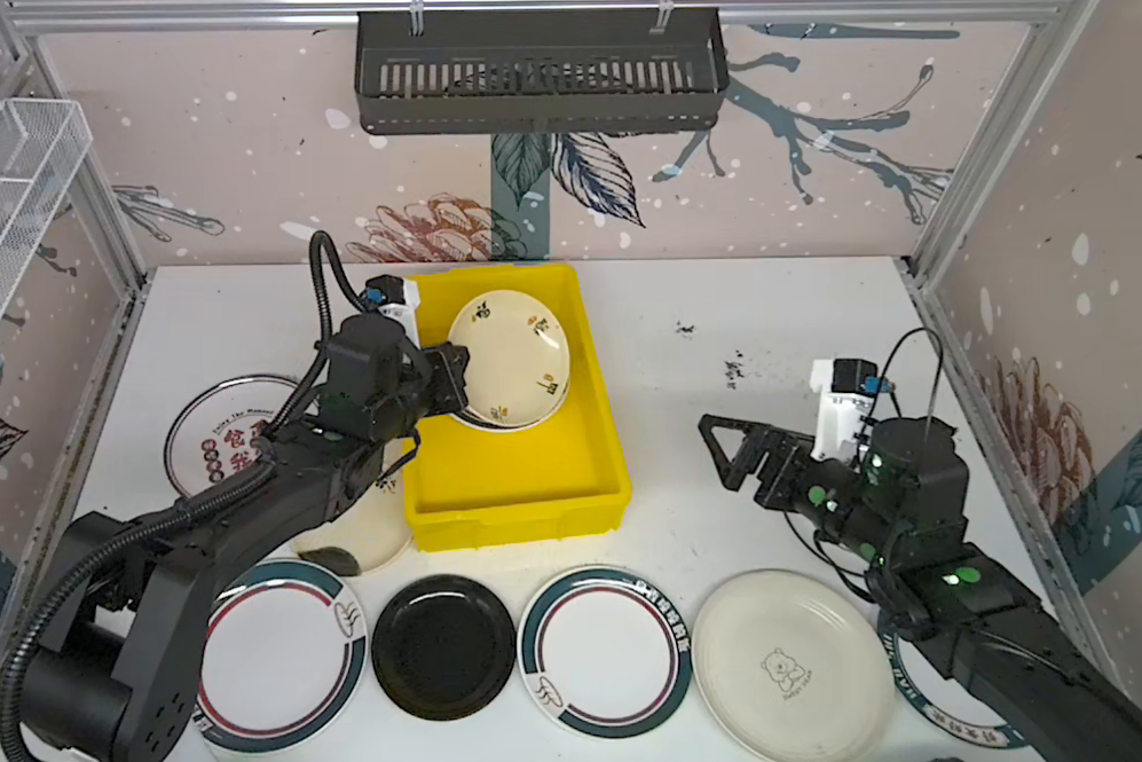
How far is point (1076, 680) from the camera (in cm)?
51.4
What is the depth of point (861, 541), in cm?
66.5
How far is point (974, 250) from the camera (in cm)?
119.8
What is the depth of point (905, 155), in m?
1.15
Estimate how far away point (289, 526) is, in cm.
61.5
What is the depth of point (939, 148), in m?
1.14
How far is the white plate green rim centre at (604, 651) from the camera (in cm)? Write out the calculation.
Opposite edges: (565, 729), (643, 573)
True span ≈ 18.1 cm
Span in pixels = sqrt((643 - 565)^2 + (729 - 573)^2) = 174 px
Focal length ≈ 830 px
Depth = focal length * true span / span in pixels = 830 * 18.1 / 174 = 86.3 cm
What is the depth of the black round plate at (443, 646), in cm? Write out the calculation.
Opposite edges: (401, 588), (485, 704)
True span ≈ 15.0 cm
Span in pixels = sqrt((485 - 401)^2 + (704 - 588)^2) = 143 px
Depth = focal length * true span / span in pixels = 830 * 15.0 / 143 = 87.1 cm
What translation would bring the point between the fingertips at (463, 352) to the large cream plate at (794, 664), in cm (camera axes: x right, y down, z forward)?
34.4, 32.2, -5.1
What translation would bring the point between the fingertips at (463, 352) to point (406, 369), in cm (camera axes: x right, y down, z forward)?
-5.3, 1.5, -10.4
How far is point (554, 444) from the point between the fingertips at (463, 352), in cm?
20.2
